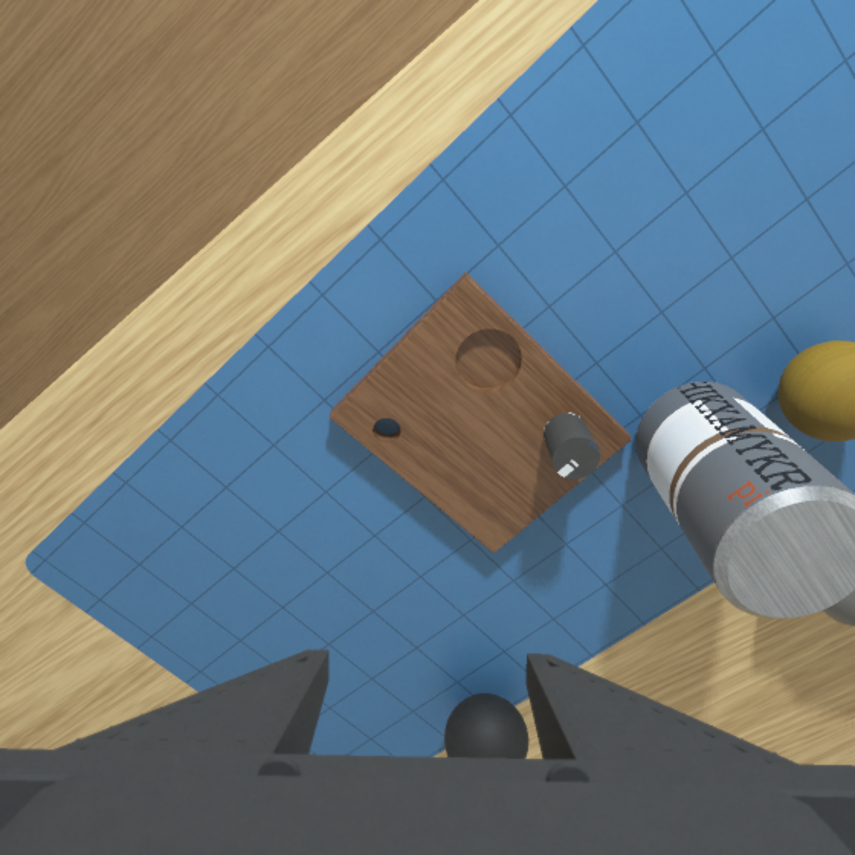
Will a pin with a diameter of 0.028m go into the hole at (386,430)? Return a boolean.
false
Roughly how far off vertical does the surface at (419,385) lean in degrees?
90
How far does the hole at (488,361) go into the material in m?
0.006
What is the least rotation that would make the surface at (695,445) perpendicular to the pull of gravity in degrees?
90
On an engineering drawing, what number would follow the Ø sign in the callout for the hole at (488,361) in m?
0.035
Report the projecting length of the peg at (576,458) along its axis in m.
0.031
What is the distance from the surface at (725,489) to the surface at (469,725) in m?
0.242
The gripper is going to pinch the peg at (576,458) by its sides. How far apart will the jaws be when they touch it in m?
0.024
